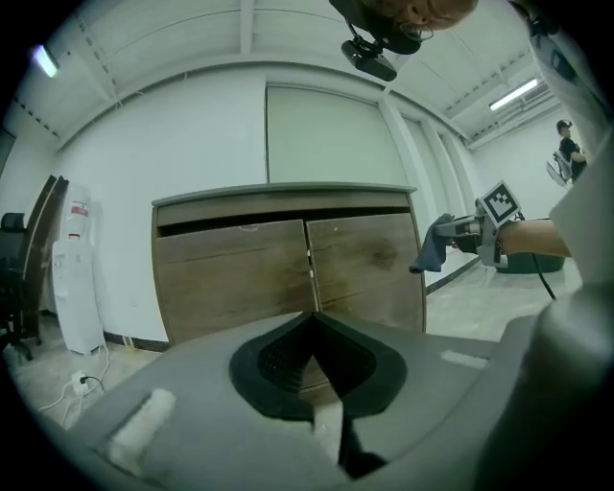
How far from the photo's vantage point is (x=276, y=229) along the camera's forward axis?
1.034ft

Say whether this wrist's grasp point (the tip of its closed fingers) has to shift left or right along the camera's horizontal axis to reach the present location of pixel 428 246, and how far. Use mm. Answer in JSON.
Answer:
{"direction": "right", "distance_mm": 271}

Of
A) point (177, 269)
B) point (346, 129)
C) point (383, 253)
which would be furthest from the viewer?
point (346, 129)

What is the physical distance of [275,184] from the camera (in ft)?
1.014

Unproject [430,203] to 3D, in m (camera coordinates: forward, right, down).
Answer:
(1.213, 1.295, -0.394)

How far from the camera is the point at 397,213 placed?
40.1 cm

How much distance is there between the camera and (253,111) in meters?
0.878

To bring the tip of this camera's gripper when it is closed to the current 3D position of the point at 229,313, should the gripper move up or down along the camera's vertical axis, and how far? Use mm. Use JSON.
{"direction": "down", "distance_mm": 101}

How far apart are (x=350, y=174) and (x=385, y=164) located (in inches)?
19.24

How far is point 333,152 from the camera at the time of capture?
118.1 centimetres

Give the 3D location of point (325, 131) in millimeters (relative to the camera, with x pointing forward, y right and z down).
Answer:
(1186, 185, -1054)

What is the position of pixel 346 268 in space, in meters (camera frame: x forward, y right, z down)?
(0.342, 0.099, 0.065)

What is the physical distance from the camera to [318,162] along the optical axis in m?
1.144

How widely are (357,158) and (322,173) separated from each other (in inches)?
16.55

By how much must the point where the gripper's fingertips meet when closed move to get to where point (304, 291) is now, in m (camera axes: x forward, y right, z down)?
(0.204, -0.012, 0.059)

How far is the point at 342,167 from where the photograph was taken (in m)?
1.188

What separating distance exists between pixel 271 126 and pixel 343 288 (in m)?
1.440

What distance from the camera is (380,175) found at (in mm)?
1273

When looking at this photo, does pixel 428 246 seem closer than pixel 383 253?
Yes

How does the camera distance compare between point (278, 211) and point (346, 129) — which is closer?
point (278, 211)

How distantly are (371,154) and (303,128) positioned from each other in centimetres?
72.5

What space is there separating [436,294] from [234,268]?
1532mm

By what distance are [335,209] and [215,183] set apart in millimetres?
815

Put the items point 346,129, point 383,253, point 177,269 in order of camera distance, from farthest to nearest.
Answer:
1. point 346,129
2. point 383,253
3. point 177,269

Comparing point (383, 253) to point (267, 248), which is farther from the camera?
point (383, 253)

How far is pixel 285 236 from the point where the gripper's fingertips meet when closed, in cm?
22.5

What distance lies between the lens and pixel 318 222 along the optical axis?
33.8cm
